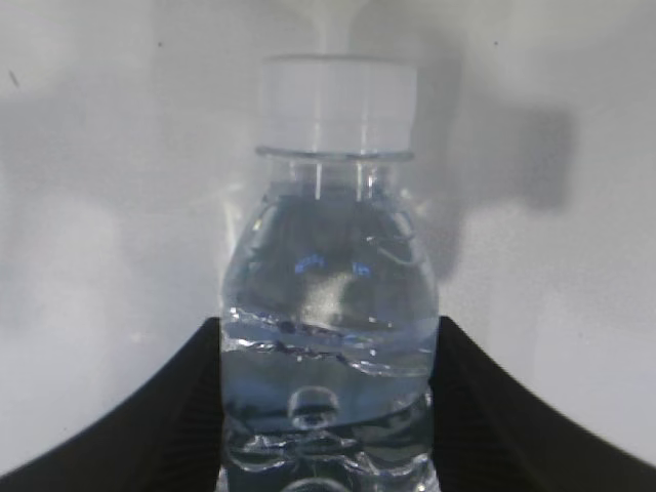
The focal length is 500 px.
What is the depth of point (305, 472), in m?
0.10
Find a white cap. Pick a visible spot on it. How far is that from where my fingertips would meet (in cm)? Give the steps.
Where the fingertips would meet: at (325, 332), depth ≈ 12.1 cm
White cap: at (337, 103), depth ≈ 13.0 cm
Forward = object depth - fingertip depth = 13.0 - 12.1 = 0.9 cm
Right of the fingertips ≈ 0.3 cm
Down from the fingertips ≈ -5.8 cm
Distance = √(forward² + right² + down²) = √(0.9² + 0.3² + (-5.8)²) = 5.9 cm
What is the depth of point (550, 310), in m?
0.14
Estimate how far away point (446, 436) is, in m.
0.10
